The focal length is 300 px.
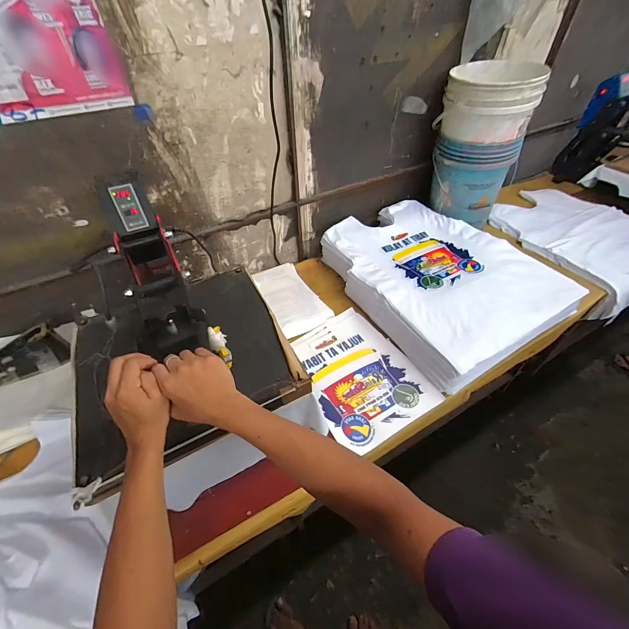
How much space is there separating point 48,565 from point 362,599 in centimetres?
101.7

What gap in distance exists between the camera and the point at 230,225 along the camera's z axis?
1.052m

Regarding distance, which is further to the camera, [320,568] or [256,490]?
[320,568]

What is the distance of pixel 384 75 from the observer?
1026 millimetres

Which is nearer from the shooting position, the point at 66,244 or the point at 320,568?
the point at 66,244

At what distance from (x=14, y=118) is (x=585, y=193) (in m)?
2.428

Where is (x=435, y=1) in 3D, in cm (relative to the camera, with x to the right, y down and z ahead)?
(37.7, -97.8, 94.7)

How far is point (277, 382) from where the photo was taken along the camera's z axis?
0.541 m

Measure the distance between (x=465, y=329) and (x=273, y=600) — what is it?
1.179m

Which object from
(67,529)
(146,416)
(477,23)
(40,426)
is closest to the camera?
(146,416)

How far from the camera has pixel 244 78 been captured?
0.815 m

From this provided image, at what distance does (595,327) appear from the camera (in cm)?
126.8

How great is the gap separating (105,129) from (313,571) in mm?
1577

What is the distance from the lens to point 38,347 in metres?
0.834

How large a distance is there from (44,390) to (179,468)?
0.465 meters

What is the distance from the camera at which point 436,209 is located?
1346mm

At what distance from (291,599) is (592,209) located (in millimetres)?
2237

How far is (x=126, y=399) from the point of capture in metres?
0.383

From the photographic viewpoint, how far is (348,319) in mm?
1035

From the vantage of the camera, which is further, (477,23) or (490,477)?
(490,477)

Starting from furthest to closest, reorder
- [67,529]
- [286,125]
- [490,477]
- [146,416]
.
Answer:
[490,477] > [286,125] > [67,529] > [146,416]

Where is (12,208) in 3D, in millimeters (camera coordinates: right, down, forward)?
(-731, -256, 735)

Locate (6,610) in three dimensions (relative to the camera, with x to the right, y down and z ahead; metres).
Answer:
(-0.531, 0.511, 0.523)
